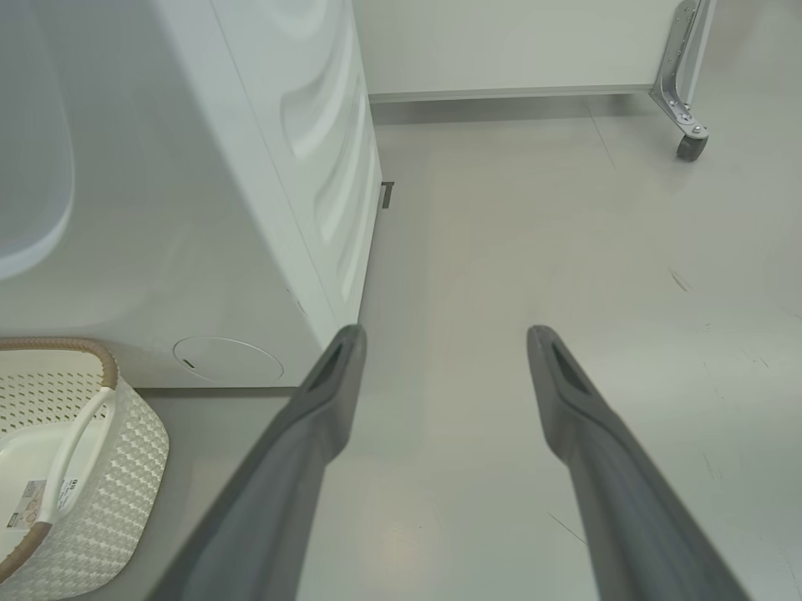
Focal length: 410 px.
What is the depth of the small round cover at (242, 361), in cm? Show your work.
Physical size ≈ 10.6 cm
Opposite edges: (177, 361), (279, 361)
Apparent size = 279 - 177 = 102 px
Depth = focal length × physical size / apparent size = 410 × 10.6 / 102 = 42.6 cm
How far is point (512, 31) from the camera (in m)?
0.711
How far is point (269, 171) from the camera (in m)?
0.288
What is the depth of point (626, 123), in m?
0.809
